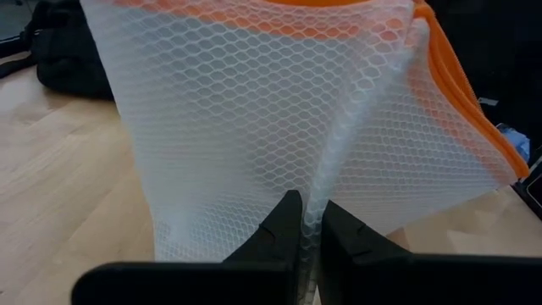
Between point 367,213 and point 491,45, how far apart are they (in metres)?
0.672

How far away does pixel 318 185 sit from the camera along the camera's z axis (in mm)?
99

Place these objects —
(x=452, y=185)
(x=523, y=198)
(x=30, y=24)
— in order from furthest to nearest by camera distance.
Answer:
(x=30, y=24)
(x=523, y=198)
(x=452, y=185)

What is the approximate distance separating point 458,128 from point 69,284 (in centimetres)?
23.7

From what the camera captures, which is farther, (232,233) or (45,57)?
(45,57)

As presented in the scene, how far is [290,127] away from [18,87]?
41.2cm

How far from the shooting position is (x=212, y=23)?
0.349 feet

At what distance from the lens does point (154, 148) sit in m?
0.140

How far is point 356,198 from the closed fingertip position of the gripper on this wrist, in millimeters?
41

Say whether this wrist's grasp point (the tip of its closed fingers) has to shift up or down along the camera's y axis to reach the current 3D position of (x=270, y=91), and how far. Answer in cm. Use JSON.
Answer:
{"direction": "up", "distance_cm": 4.6}

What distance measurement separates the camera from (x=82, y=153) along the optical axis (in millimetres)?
268

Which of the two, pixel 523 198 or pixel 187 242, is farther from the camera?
pixel 523 198

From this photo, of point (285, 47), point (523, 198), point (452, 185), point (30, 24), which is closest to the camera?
point (285, 47)

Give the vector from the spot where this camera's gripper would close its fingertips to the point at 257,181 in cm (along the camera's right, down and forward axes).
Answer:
(-1.8, -0.6, 2.6)

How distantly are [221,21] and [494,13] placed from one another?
0.702m

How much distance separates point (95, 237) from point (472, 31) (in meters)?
0.752

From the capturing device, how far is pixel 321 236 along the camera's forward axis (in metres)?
0.078

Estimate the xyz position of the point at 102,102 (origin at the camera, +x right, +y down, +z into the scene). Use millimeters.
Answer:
(-220, -67, 351)

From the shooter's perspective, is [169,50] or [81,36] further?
[81,36]

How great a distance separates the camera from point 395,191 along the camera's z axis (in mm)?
141

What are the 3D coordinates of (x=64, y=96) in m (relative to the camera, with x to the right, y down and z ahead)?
(-0.269, -0.076, 0.350)

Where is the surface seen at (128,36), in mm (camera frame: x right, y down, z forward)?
(-60, -49, 114)

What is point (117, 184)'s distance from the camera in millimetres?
242

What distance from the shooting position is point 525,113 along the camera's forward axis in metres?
0.642

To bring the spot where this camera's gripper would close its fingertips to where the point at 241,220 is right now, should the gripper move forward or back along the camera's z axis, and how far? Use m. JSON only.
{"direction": "forward", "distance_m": 0.036}

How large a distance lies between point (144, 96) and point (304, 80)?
0.073 meters

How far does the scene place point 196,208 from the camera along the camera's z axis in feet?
0.505
